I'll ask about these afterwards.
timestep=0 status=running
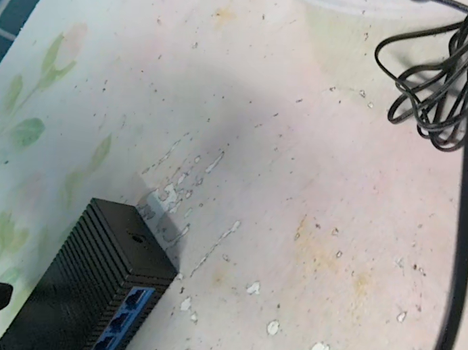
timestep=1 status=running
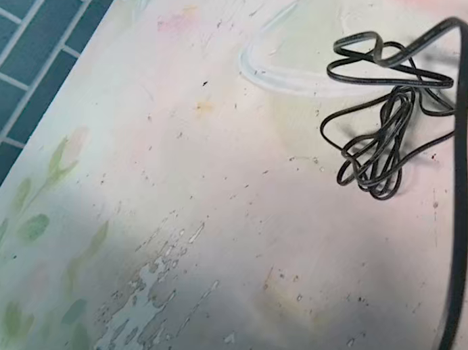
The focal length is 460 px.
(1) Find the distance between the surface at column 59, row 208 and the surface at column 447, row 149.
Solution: 40.0cm
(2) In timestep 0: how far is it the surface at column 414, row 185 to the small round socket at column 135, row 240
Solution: 17.1cm
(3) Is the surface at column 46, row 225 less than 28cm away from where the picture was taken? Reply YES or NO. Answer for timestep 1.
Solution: NO
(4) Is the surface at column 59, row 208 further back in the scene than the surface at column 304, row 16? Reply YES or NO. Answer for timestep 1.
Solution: YES
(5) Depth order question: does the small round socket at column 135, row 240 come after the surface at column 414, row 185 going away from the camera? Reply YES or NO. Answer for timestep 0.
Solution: YES
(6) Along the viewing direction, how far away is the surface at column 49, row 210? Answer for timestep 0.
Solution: 42.1cm
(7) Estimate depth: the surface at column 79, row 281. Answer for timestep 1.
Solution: 44.7cm
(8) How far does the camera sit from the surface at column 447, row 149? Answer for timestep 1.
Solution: 22.7cm
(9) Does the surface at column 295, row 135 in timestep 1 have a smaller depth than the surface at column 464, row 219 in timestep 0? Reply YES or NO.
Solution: NO
